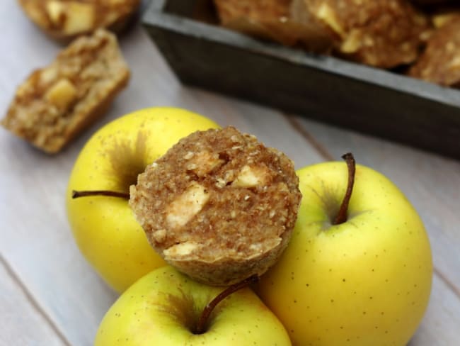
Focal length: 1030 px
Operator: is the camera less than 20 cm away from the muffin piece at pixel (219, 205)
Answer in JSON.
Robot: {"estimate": false}
